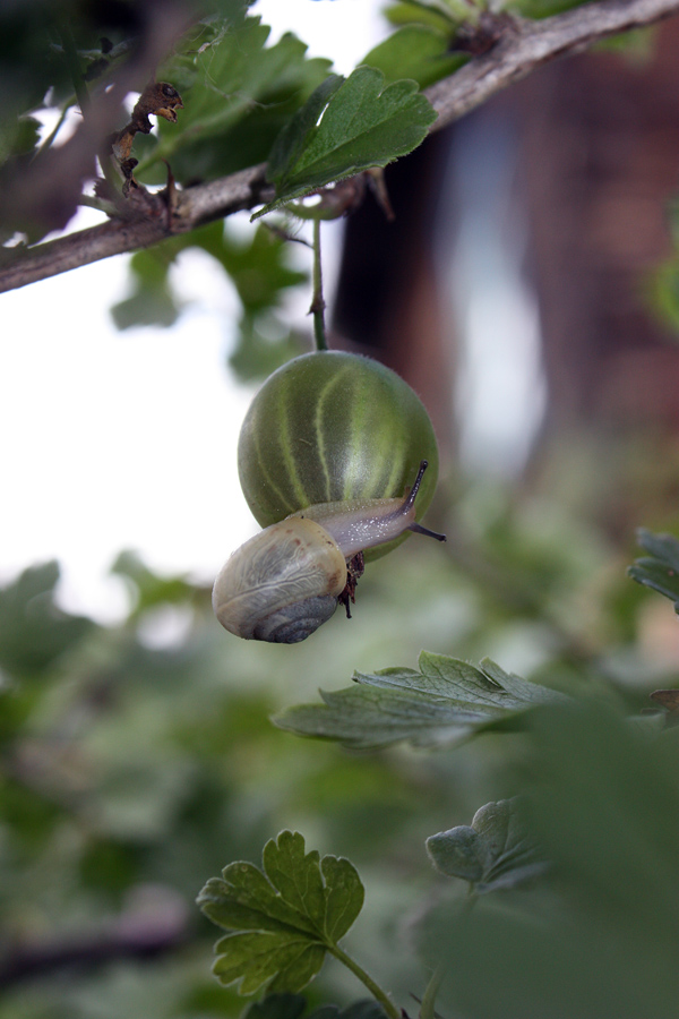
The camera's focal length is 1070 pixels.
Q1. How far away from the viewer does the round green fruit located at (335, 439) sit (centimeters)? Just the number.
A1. 10.5

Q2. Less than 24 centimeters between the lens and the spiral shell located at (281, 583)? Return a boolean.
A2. True

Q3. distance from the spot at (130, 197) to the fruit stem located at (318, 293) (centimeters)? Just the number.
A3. 2.2

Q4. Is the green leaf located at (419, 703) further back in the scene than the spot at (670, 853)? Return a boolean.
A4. True

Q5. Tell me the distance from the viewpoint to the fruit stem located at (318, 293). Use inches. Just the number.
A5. 4.5

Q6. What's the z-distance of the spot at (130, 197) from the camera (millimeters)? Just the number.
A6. 105

